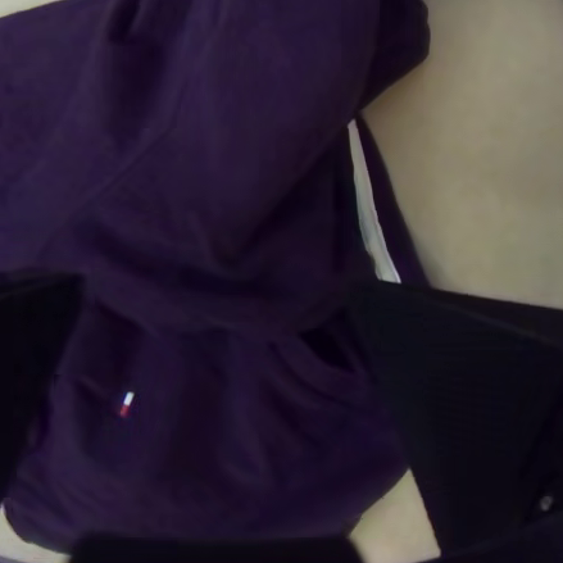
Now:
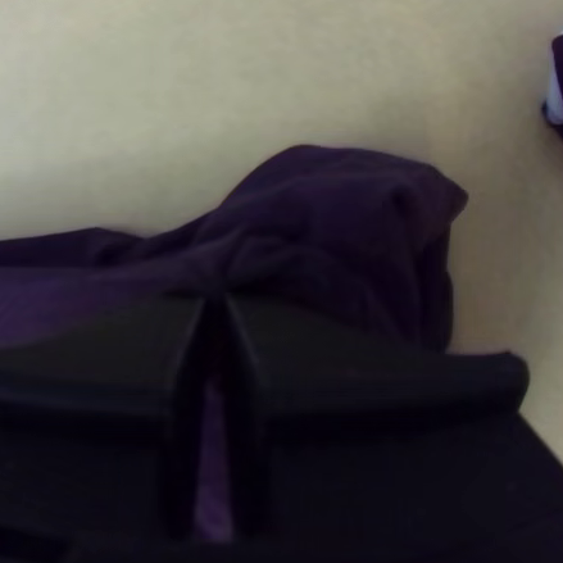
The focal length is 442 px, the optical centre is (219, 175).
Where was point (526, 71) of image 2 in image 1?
out of view
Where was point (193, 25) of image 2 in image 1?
out of view
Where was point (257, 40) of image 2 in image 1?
out of view
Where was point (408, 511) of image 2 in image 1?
on the gripper
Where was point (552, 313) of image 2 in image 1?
[526, 67]
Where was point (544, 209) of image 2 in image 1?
out of view
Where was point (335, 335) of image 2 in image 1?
on the gripper
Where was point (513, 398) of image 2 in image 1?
on the gripper
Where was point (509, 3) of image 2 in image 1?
out of view
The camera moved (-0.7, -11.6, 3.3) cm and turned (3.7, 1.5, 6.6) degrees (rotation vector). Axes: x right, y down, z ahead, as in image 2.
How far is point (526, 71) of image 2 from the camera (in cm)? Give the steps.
Same point in image 1: out of view, so can't triangulate
Depth ≈ 16.1 cm
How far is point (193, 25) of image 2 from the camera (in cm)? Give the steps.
Same point in image 1: out of view, so can't triangulate
Depth ≈ 21.2 cm
